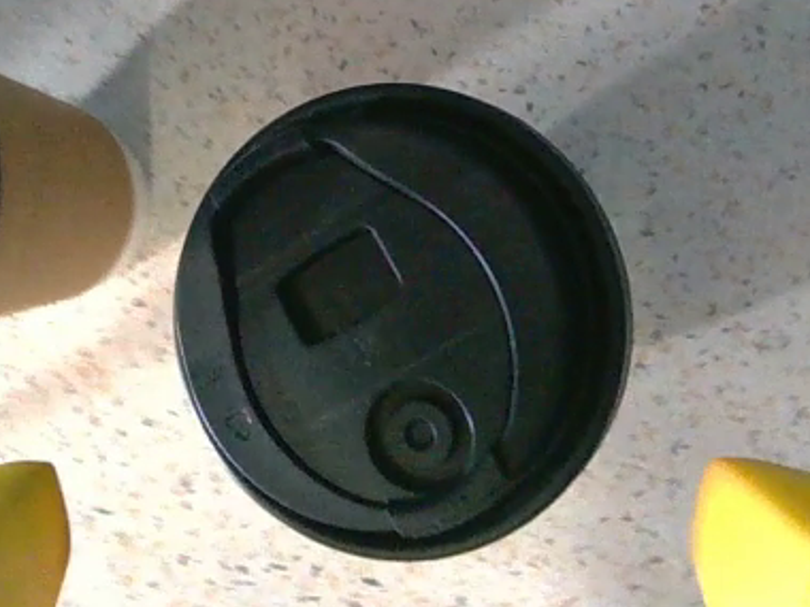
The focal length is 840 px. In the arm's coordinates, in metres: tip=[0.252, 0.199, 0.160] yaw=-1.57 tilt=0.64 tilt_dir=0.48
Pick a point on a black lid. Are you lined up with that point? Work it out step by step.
Black lid: at (401, 297)
Going straight down, the gripper lands at: (470, 431)
Gap right in the picture ~ -0.012 m
Gap up in the picture ~ 0.022 m
Picture right, in the arm's axes = (cos(yaw), sin(yaw)) = (cos(-1.57), sin(-1.57)) = (0.001, -1.000)
Picture up, in the arm's axes = (-sin(yaw), cos(yaw)) = (1.000, 0.001)
Move = gap right * picture right + gap up * picture up = -0.012 * (0.001, -1.000) + 0.022 * (1.000, 0.001) = (0.022, 0.012) m
New position = tip + move = (0.252, 0.199) + (0.022, 0.012) = (0.274, 0.211) m
Length of the move = sqrt(0.022**2 + 0.012**2) = 0.025 m
Lined up (within 0.02 m)? 0.025 >= 0.02, so no
